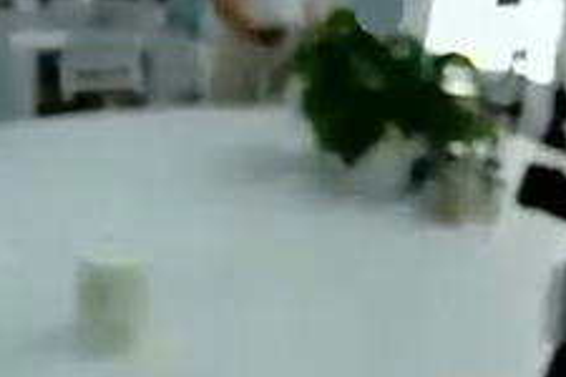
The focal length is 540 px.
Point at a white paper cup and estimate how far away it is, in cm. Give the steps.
Location: (111, 282)
Endpoints: (76, 305), (147, 305)
Span in the image = 147 − 76 = 71 px
True span ≈ 5.8 cm
Distance = focal length × true span / span in the image = 540 × 5.8 / 71 = 44.1 cm
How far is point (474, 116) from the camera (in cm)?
73.8
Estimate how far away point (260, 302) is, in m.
0.541
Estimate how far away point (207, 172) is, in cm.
89.7
